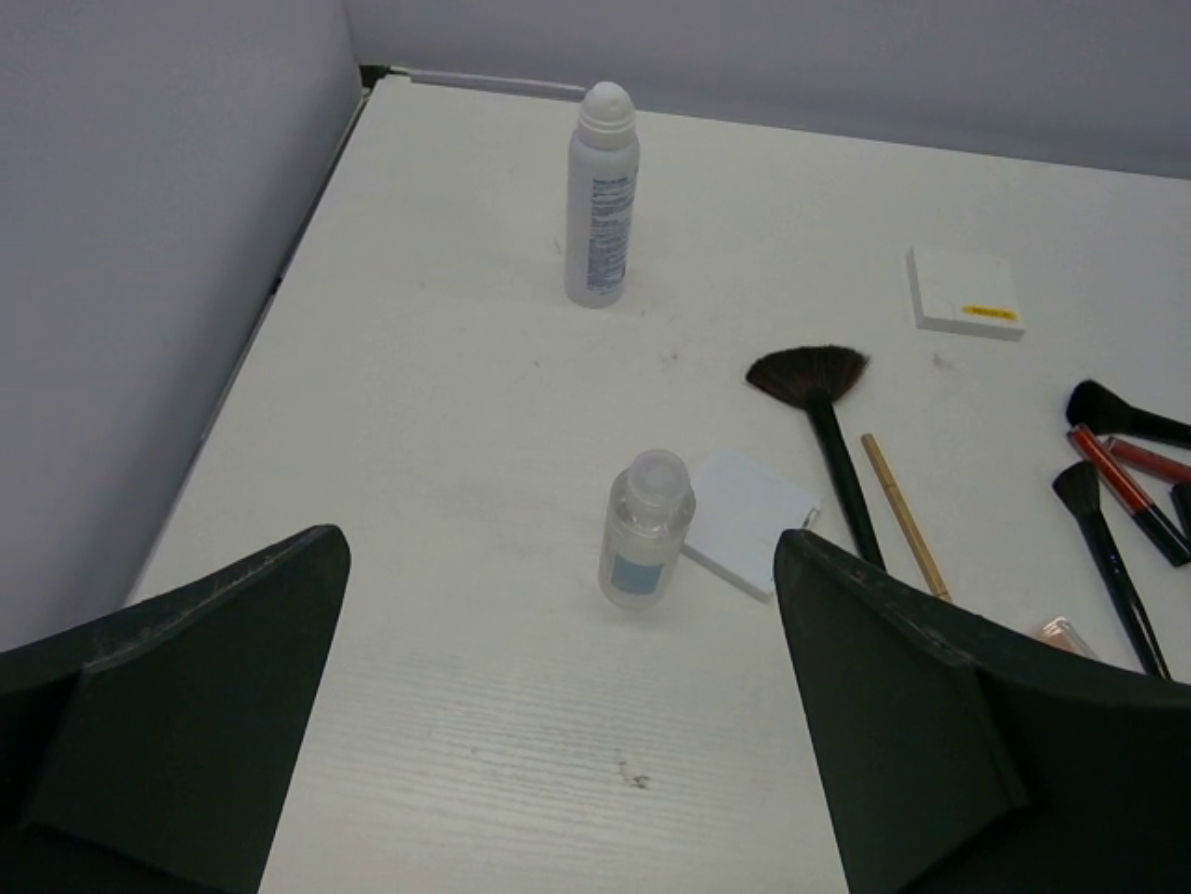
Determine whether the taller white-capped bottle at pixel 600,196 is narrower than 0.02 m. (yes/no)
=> no
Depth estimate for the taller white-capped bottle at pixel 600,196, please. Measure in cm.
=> 44.1 cm
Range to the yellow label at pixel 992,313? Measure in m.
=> 0.525 m
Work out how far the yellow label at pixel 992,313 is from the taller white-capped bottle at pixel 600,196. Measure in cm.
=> 30.4 cm
